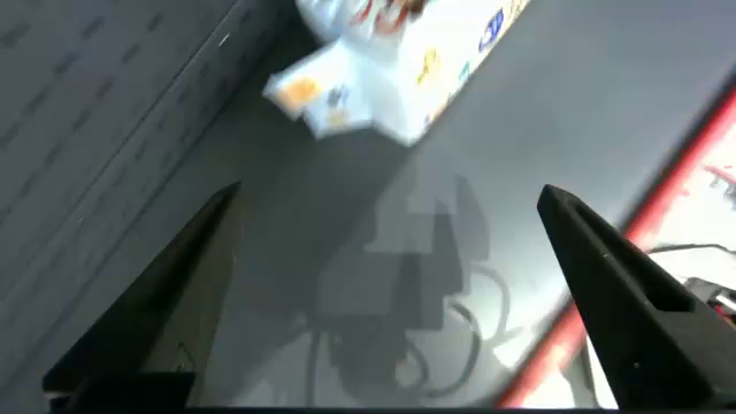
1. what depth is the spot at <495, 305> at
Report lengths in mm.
Looks like 242 millimetres.
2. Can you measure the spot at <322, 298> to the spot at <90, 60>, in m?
Approximately 0.204 metres.
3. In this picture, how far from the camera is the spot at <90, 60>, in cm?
It's 22.1 centimetres away.
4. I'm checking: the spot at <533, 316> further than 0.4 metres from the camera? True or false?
false
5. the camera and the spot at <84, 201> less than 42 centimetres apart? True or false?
true
